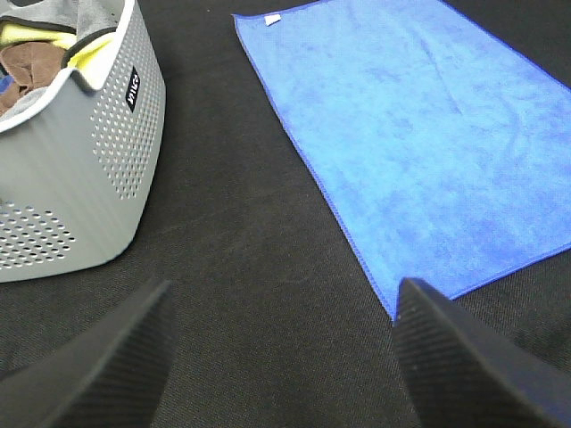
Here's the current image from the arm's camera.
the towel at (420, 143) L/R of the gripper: right
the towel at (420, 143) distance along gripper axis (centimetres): 39.8
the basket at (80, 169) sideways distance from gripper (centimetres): 16.6 left
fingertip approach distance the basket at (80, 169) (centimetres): 25.4
